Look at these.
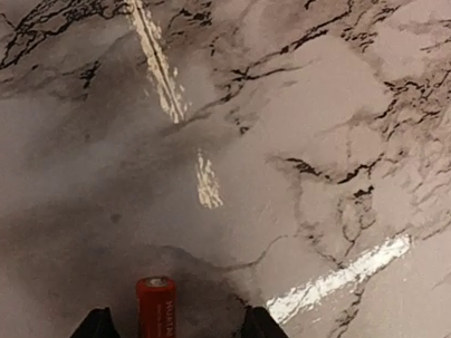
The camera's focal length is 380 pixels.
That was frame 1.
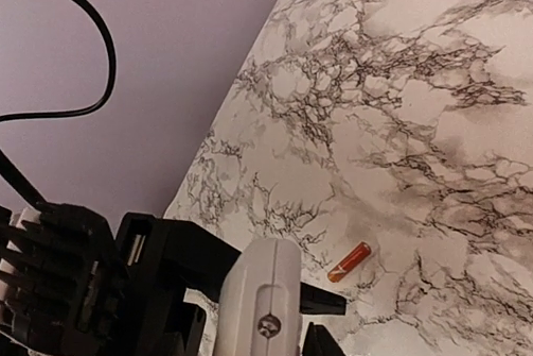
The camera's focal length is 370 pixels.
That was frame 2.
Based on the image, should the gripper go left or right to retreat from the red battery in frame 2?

left

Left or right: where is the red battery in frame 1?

left

